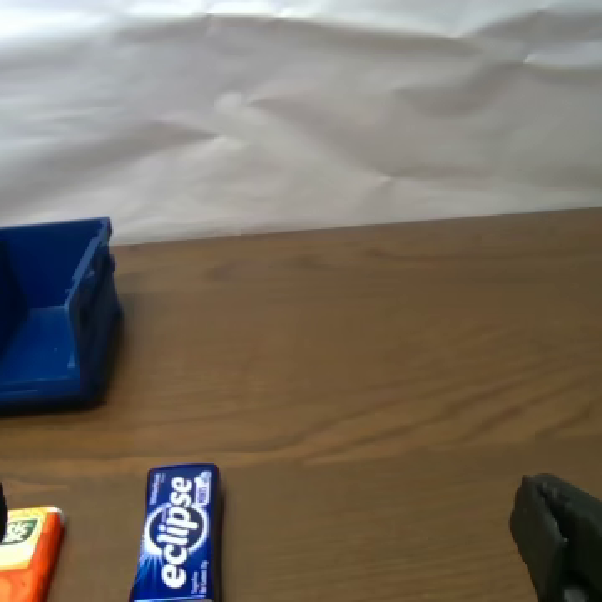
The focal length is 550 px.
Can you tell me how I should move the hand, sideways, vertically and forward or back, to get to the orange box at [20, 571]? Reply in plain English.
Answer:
11.5 cm left, 15.3 cm down and 8.8 cm forward, relative to the hand.
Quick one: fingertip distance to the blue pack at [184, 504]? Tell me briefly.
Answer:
Roughly 18.3 cm.
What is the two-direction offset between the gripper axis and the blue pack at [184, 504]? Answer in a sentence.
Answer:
The in-plane displacement from the gripper axis to the blue pack at [184, 504] amounts to 4.1 cm left and 13.7 cm down.
